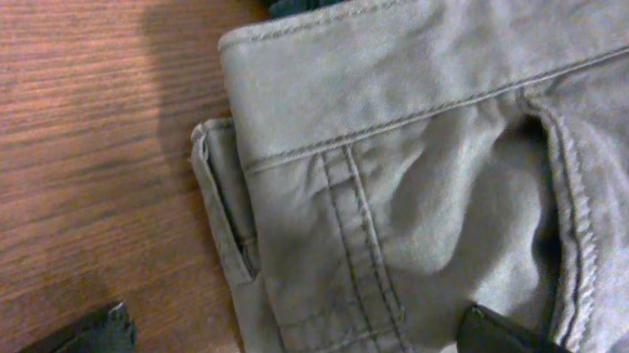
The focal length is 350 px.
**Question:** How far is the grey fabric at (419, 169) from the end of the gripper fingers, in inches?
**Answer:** 2

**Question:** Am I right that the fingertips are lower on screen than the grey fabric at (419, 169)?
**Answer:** yes

